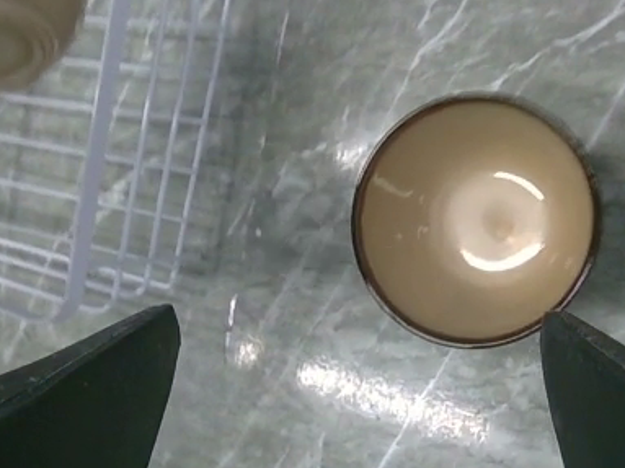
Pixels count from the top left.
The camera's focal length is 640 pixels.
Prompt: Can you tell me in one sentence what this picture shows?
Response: A glossy tan bowl with a dark rim sits on a grey-green veined surface beside a white wire rack, with two dark gripper fingers reaching in from the bottom corners and part of another brownish item at the top left.

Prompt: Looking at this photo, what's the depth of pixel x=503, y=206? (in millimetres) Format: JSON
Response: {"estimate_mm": 317}

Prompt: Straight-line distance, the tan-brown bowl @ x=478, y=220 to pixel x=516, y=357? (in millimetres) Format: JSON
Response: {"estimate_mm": 73}

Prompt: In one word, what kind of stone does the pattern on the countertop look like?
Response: Marble

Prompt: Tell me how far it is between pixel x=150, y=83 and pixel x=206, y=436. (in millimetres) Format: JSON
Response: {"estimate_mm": 234}

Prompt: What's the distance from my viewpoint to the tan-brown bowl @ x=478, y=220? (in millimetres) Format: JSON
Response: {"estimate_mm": 322}

